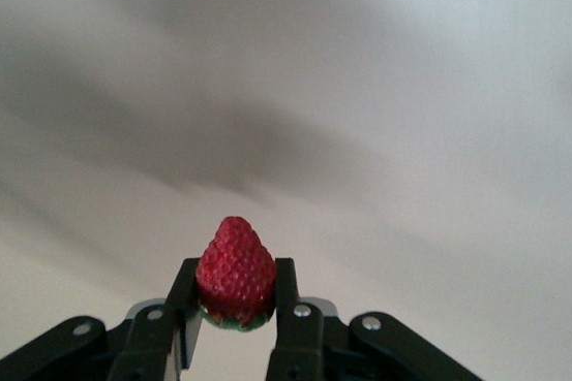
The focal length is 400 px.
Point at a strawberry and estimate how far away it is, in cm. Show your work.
Position in the image: (236, 272)
Opposite edges: (232, 326), (239, 217)
Apparent size = √((239 - 232)² + (326 - 217)²) = 109 px
Real size ≈ 3.7 cm
Depth = focal length × real size / apparent size = 400 × 3.7 / 109 = 13.6 cm
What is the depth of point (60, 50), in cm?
20.7
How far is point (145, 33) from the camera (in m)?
0.198
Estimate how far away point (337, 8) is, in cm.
18.1
